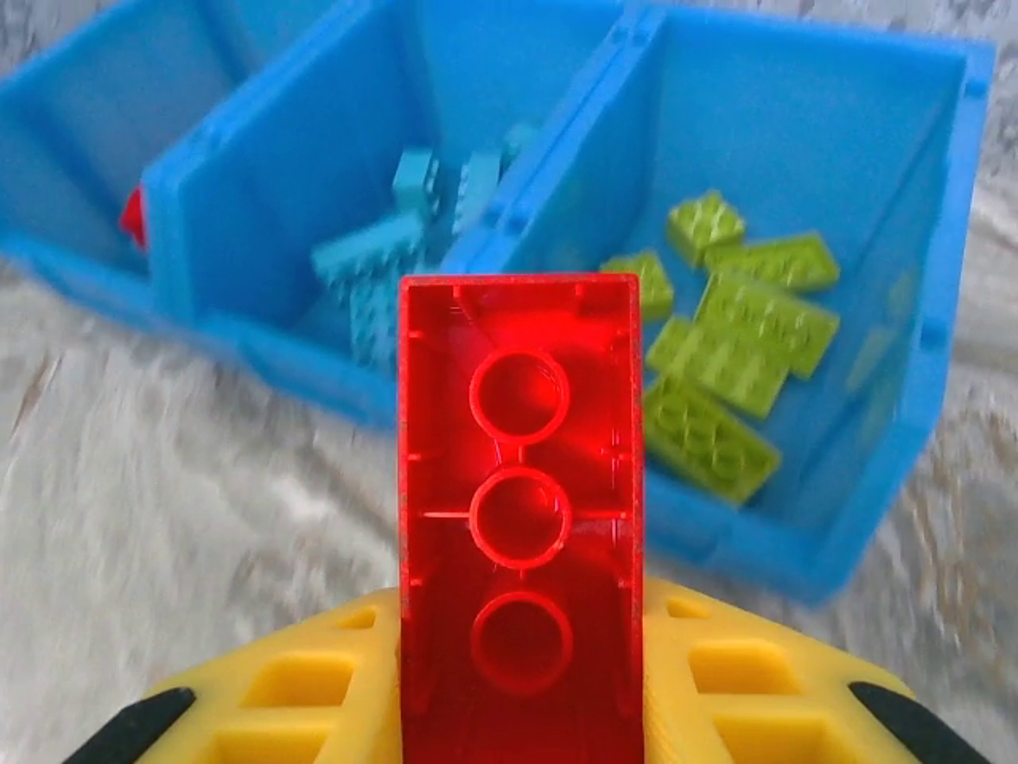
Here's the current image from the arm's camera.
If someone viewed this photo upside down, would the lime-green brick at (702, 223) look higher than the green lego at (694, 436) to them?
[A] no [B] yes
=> A
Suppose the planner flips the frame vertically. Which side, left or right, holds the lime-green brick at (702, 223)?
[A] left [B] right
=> B
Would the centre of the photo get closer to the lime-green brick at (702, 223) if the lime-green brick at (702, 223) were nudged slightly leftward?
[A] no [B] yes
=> B
